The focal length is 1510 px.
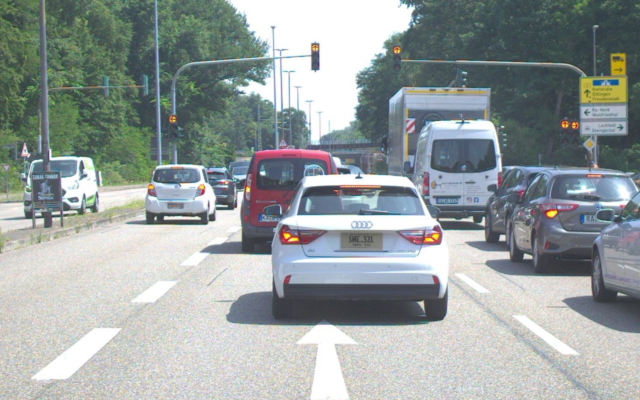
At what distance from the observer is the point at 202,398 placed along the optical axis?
987 centimetres

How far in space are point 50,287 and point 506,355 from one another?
7796mm

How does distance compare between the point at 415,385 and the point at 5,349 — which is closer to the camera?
the point at 415,385

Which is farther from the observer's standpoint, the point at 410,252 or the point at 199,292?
the point at 199,292

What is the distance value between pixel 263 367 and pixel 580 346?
9.44 ft

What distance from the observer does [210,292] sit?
17.7 m

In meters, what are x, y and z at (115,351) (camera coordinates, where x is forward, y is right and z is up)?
(12.24, -1.66, -1.22)

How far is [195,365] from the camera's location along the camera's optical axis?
11252 millimetres

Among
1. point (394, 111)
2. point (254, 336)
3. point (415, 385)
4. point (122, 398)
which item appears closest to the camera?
point (122, 398)

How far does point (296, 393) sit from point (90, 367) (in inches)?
76.5

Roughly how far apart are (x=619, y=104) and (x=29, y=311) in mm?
48488

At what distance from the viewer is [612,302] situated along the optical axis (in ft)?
55.0

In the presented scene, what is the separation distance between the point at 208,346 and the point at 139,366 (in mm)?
1227

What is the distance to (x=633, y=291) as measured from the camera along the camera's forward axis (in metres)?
15.9

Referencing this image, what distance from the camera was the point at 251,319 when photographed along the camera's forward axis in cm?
1461

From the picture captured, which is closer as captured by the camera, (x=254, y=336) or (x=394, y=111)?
(x=254, y=336)

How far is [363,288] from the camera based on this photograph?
552 inches

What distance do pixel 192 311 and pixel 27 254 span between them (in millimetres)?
9714

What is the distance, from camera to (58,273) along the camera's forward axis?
2042cm

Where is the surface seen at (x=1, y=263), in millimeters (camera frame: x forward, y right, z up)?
(22098, -4679, -929)

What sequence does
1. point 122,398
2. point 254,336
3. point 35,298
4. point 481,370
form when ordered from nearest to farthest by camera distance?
1. point 122,398
2. point 481,370
3. point 254,336
4. point 35,298

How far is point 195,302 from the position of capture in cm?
1643

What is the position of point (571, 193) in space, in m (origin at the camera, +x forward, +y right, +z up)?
(21.19, 3.54, 0.10)
